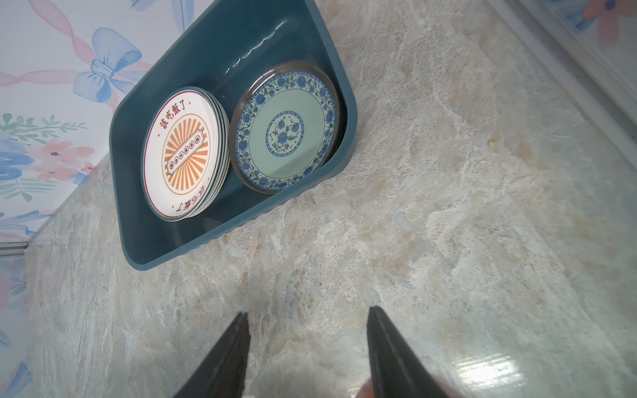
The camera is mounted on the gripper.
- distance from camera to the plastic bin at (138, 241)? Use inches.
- The depth is 12.8 inches.
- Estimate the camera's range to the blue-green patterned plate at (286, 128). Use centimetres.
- 27.5 centimetres, roughly.
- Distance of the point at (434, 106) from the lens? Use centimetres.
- About 22.7 centimetres.
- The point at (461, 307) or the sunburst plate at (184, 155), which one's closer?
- the point at (461, 307)
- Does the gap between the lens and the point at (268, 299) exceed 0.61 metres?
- no
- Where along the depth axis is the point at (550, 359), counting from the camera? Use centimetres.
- Somewhere near 17.6 centimetres.
